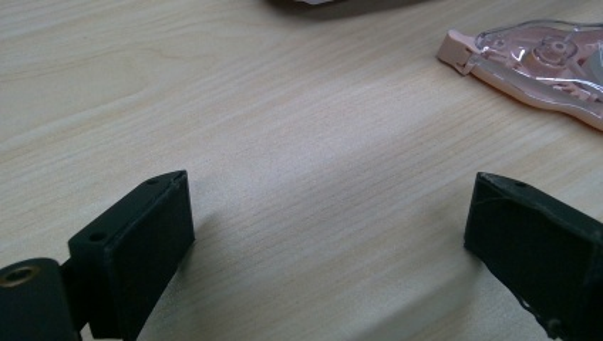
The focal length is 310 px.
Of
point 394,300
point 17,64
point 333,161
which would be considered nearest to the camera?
point 394,300

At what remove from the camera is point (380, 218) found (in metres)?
0.105

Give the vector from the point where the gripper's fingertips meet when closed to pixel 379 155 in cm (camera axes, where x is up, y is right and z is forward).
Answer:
(1.3, 2.0, 0.3)

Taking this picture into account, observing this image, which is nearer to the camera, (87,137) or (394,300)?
(394,300)

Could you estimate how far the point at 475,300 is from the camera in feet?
0.307

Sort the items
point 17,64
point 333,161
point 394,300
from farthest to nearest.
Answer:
point 17,64, point 333,161, point 394,300

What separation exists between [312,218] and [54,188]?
94 mm

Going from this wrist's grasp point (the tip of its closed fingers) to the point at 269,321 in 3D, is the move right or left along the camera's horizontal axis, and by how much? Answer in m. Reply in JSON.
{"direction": "left", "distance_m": 0.019}

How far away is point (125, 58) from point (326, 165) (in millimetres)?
105

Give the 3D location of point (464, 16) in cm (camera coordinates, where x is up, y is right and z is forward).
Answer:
(7.6, 8.0, 15.1)

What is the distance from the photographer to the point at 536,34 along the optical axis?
129 mm

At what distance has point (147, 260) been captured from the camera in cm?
6.9

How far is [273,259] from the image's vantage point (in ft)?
0.327

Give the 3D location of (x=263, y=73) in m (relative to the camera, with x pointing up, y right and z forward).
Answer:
(0.043, -0.017, 0.135)

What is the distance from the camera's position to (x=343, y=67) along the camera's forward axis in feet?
0.447

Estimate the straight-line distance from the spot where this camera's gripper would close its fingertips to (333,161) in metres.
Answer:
0.011

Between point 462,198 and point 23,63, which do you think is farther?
point 23,63

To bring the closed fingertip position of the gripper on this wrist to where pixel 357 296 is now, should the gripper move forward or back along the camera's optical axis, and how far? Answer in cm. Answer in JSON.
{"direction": "back", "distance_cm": 1.9}

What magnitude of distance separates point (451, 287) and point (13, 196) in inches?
6.04

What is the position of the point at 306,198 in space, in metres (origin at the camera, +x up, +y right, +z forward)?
(-0.010, 0.002, 0.109)

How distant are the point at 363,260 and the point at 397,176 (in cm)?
3.3

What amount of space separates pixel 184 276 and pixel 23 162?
80 millimetres

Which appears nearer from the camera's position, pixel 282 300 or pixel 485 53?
pixel 282 300

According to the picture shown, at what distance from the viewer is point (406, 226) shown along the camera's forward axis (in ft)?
0.341

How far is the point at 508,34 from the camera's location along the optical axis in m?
0.131

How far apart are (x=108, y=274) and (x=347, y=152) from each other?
84mm

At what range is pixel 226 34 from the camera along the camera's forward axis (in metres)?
0.147
